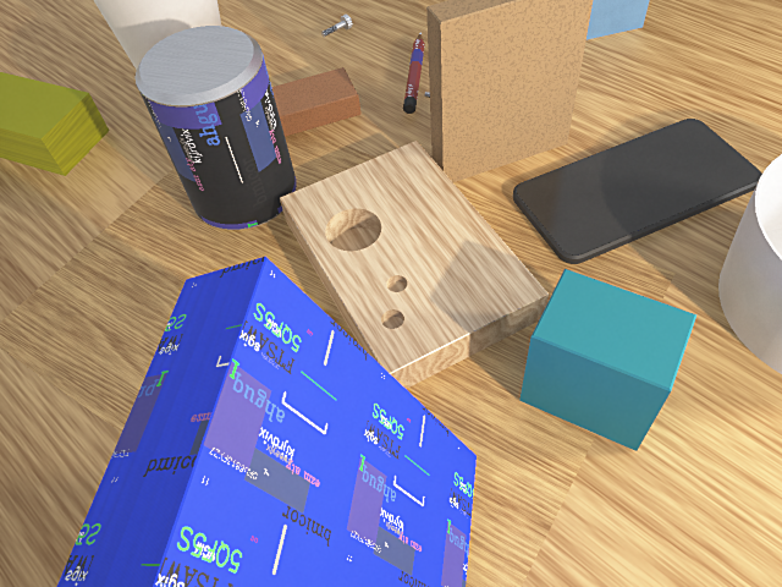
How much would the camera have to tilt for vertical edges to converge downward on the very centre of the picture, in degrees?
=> About 36 degrees
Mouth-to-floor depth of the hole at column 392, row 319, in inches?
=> About 0.3 inches
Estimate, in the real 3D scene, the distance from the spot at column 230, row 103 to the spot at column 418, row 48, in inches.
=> About 8.9 inches
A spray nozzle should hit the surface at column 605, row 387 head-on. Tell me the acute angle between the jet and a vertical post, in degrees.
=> About 90 degrees
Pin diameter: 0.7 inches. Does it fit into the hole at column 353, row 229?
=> Yes
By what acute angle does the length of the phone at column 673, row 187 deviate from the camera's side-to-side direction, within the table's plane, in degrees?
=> About 24 degrees
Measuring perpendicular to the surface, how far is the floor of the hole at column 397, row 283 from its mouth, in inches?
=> About 0.2 inches
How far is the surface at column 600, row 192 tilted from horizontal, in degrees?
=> About 0 degrees
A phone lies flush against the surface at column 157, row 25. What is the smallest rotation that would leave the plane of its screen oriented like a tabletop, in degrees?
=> About 83 degrees
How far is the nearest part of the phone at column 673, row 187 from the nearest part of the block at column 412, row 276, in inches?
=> About 1.3 inches
